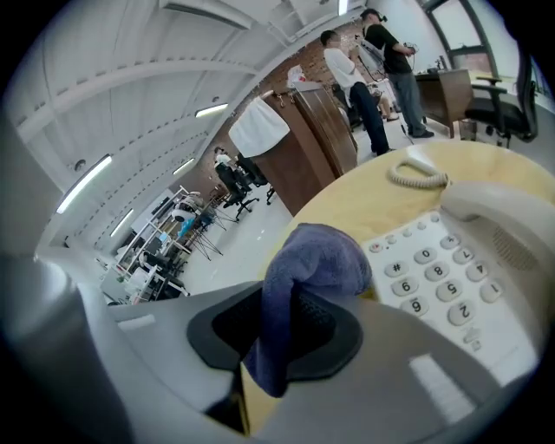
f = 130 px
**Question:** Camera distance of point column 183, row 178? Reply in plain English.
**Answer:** By my estimate, point column 183, row 178 is 4.37 m from the camera.

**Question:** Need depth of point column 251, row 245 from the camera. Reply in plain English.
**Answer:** Looking through the camera, point column 251, row 245 is about 1.81 m away.

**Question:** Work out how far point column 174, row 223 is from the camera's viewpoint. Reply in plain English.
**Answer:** Point column 174, row 223 has a depth from the camera of 3.82 m.

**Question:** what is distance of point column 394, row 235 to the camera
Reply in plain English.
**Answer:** From where the picture was taken, point column 394, row 235 is about 0.11 m away.

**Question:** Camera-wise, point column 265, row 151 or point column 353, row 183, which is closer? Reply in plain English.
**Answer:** Between point column 265, row 151 and point column 353, row 183, the one that comes first in depth is point column 353, row 183.

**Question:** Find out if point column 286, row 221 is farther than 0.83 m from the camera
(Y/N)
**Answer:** Y

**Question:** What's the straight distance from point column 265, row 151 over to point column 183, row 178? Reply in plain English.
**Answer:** The actual distance between point column 265, row 151 and point column 183, row 178 is close to 5.37 m.

